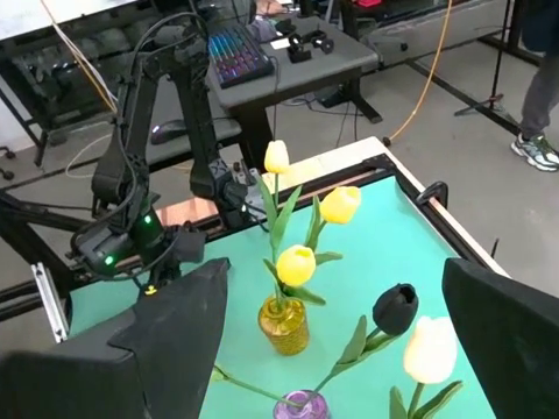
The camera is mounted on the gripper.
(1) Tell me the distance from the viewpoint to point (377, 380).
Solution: 0.54 metres
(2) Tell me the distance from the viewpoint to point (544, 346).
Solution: 0.06 metres
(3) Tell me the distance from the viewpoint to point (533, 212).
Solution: 1.71 metres
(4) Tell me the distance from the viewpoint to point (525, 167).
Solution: 1.93 metres
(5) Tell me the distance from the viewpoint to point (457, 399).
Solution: 0.49 metres
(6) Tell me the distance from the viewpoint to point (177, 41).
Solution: 0.57 metres
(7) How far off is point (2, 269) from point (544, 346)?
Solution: 2.89 metres
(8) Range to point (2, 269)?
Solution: 2.38 metres
